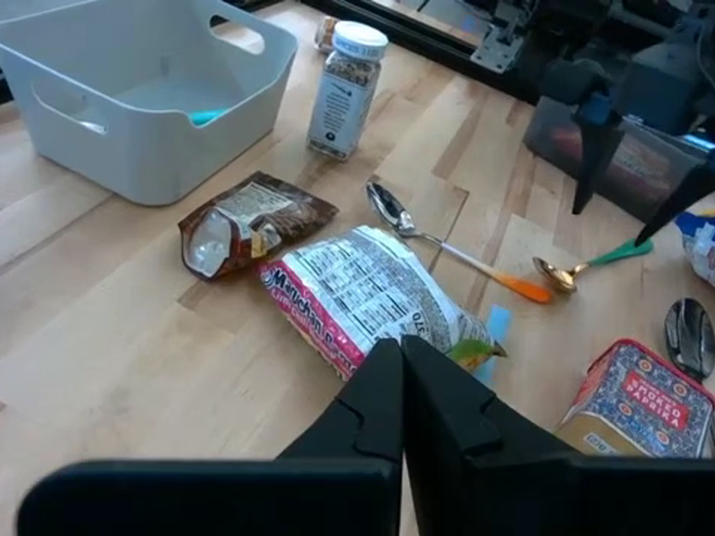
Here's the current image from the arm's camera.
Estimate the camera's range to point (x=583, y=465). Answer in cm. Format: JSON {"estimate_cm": 3.6}
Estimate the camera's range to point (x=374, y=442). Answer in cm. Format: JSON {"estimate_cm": 6.2}
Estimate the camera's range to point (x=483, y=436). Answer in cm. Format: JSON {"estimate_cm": 6.3}
